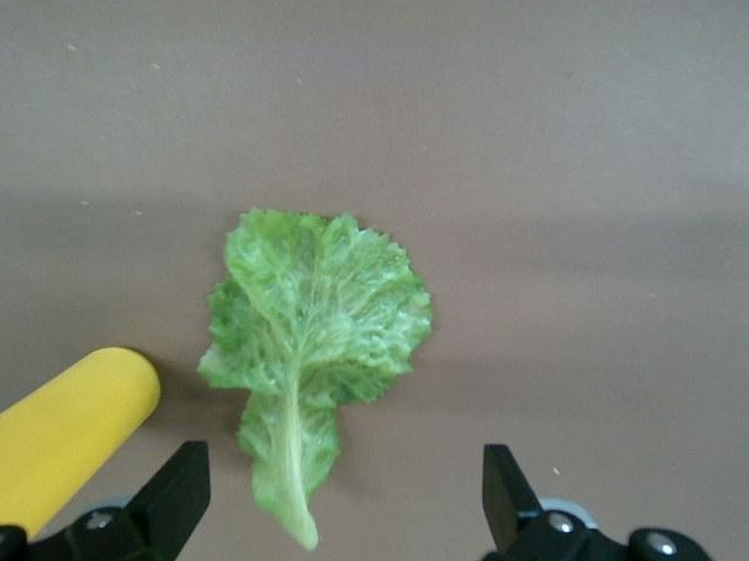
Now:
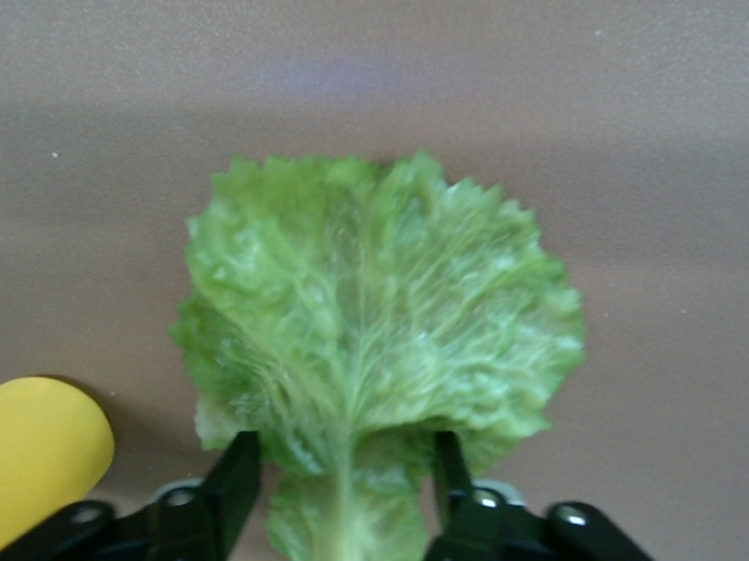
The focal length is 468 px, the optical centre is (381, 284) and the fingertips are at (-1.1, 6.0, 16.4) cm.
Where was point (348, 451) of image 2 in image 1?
[296, 379]
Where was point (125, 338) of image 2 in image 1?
[172, 320]
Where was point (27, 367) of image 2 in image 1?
[110, 341]
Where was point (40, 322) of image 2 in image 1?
[120, 311]
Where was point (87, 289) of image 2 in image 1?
[151, 291]
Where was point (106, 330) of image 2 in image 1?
[161, 315]
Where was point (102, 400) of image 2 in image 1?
[154, 362]
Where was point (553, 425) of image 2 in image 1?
[413, 368]
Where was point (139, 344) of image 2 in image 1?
[180, 324]
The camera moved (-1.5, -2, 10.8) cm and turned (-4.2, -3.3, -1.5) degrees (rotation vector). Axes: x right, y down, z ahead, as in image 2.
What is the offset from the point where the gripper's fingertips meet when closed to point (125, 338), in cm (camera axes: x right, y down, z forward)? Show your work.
In image 1: (172, 320)
Lens distortion: small
Corrected for the turn = (172, 320) rotated by (4.2, 3.3, 1.5) degrees = (204, 280)
Parallax in x = 204 - 125 = 79 px
Pixels from centre = 204 - 381 = -177 px
Depth = (focal length * move right - pixels from centre * move ahead) / parallax = (468 * (-1.5) - (-177) * 10.8) / 79 = (-702 - (-1911.6)) / 79 = 1209.6 / 79 = 15.3 cm
Right of the camera = (x - centre x) * depth / focal length = (125 - 381) * 15.3 / 468 = -8.4 cm
Down from the camera = (y - centre y) * depth / focal length = (338 - 284) * 15.3 / 468 = 1.8 cm
Offset = (right, down, depth) - fingertips = (-8.4, 1.8, 15.3) - (-1.1, 6.0, 16.4) = (-7.3, -4.2, -1.1) cm
Would closing now pinch that exact spot? no
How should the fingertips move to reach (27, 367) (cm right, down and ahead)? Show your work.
In image 1: (110, 341)
Lens distortion: small
Corrected for the turn = (110, 341) rotated by (4.2, 3.3, 1.5) degrees = (145, 299)
Parallax in x = 145 - 27 = 118 px
Pixels from centre = 145 - 381 = -236 px
Depth = (focal length * move right - pixels from centre * move ahead) / parallax = (468 * (-1.5) - (-236) * 10.8) / 118 = (-702 - (-2548.8)) / 118 = 1846.8 / 118 = 15.7 cm
Right of the camera = (x - centre x) * depth / focal length = (27 - 381) * 15.7 / 468 = -11.9 cm
Down from the camera = (y - centre y) * depth / focal length = (367 - 284) * 15.7 / 468 = 2.8 cm
Offset = (right, down, depth) - fingertips = (-11.9, 2.8, 15.7) - (-1.1, 6.0, 16.4) = (-10.8, -3.2, -0.7) cm
Would closing now pinch that exact spot? no
